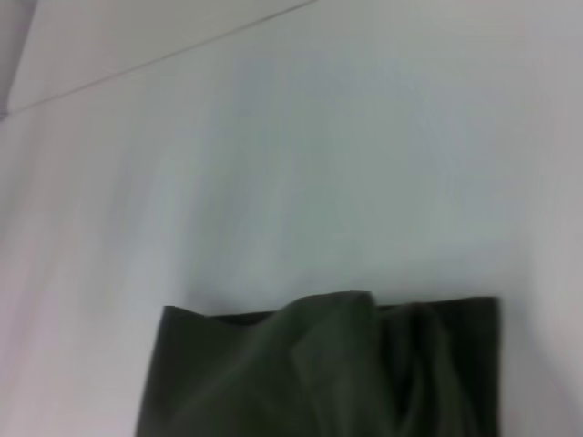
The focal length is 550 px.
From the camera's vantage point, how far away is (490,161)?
0.321 metres

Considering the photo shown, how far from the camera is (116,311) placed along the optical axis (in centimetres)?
50.8

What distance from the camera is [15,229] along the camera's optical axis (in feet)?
2.305

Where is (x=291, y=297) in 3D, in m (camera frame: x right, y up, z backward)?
(-0.003, -0.053, -0.382)

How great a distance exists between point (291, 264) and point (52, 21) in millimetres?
675

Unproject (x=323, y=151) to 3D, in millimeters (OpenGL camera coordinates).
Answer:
(20, 51, -406)

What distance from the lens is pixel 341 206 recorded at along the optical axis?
1.245 ft

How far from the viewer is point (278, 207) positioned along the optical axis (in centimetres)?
41.8

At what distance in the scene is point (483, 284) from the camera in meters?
0.301

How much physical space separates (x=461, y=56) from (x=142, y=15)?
1.451ft

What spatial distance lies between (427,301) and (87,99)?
0.531 m

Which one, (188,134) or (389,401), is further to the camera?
(188,134)

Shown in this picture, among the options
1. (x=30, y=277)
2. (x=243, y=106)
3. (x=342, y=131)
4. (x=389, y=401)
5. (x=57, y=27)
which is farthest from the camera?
(x=57, y=27)

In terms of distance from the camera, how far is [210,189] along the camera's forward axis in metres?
0.476

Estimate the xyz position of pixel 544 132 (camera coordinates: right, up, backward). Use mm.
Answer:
(136, 48, -306)

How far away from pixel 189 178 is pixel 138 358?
6.36 inches

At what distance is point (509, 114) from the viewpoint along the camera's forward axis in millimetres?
323

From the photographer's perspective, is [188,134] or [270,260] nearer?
[270,260]

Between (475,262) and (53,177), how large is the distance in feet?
1.794

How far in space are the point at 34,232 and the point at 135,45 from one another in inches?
9.97

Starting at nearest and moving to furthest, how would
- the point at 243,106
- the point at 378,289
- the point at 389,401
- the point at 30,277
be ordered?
1. the point at 389,401
2. the point at 378,289
3. the point at 243,106
4. the point at 30,277

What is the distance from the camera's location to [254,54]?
0.497 metres

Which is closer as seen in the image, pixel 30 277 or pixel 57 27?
pixel 30 277
